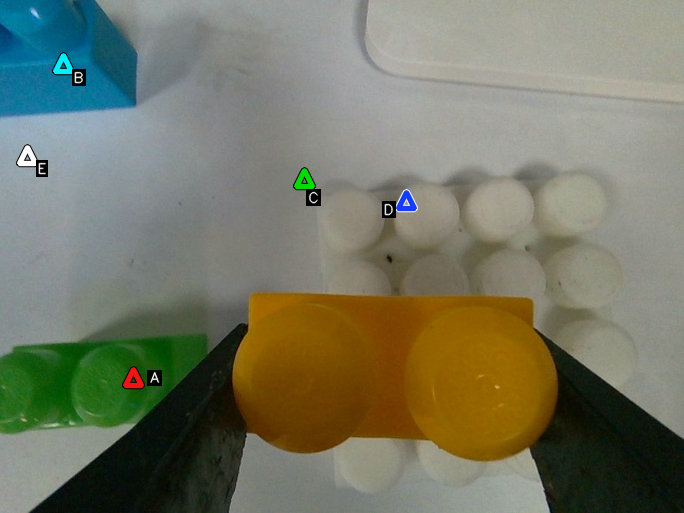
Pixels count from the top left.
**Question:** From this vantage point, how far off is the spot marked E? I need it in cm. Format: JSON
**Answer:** {"result_cm": 21}

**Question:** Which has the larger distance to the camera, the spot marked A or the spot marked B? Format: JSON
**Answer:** {"result": "spot marked B"}

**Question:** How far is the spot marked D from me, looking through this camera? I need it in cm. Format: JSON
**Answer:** {"result_cm": 19}

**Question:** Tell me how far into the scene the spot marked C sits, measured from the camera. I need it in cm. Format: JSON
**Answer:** {"result_cm": 21}

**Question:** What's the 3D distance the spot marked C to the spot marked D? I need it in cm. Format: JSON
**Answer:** {"result_cm": 6}

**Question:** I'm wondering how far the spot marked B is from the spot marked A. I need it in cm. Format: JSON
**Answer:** {"result_cm": 14}

